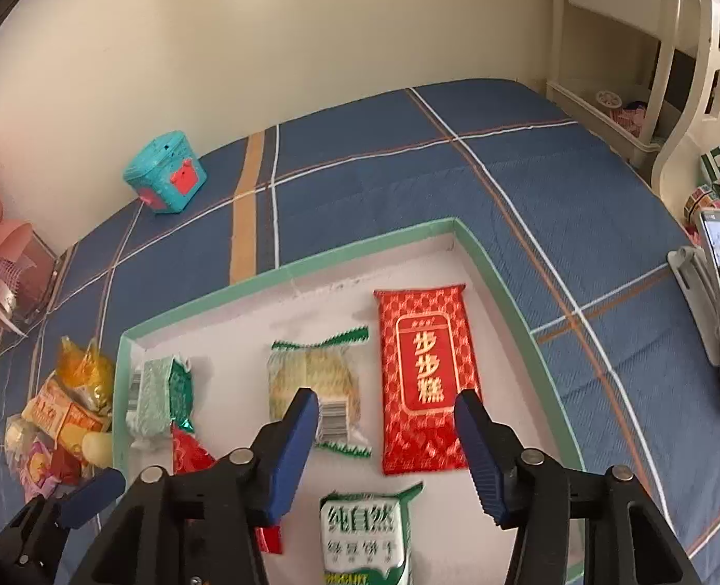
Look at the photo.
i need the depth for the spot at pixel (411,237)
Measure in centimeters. about 21.1 centimeters
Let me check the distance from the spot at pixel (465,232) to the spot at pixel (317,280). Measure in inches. about 4.2 inches
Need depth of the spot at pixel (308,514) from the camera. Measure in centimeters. about 14.8 centimeters
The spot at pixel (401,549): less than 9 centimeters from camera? nope
